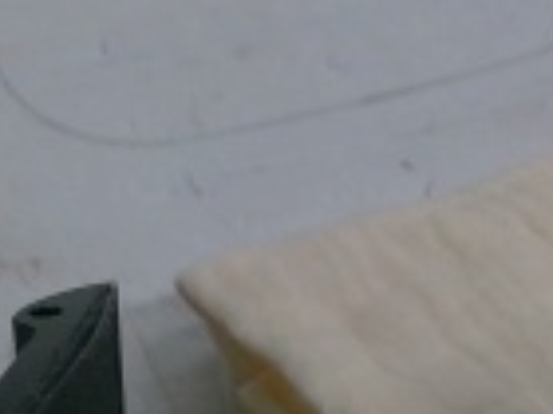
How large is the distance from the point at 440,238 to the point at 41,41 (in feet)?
0.304

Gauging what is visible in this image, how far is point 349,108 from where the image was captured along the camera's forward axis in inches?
7.15

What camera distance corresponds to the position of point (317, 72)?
0.613ft

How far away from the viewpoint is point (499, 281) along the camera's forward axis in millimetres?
124

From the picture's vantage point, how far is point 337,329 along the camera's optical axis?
0.103m

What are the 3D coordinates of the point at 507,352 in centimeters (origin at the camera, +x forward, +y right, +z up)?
(10.8, 3.0, -1.9)

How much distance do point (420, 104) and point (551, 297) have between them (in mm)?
74

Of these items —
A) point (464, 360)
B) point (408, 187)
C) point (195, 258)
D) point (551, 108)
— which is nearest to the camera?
point (464, 360)

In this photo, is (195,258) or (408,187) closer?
(195,258)

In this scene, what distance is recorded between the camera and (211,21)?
19.0 cm

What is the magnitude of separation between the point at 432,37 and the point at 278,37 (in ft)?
0.123

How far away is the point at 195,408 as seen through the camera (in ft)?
0.429

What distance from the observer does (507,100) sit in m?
0.194

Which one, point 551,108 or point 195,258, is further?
point 551,108

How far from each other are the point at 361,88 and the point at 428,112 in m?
0.015

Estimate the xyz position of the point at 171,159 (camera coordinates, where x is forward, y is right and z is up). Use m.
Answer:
(0.163, -0.020, 0.009)

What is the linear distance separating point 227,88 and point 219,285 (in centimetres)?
7.6

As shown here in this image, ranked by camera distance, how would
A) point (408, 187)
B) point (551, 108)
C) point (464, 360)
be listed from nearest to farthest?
point (464, 360) < point (408, 187) < point (551, 108)

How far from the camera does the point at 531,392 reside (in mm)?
103

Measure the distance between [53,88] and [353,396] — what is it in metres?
0.100

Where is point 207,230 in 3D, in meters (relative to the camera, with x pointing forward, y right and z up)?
(0.154, -0.012, -0.005)

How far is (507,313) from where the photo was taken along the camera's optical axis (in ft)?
0.381

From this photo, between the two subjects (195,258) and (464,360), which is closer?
(464,360)
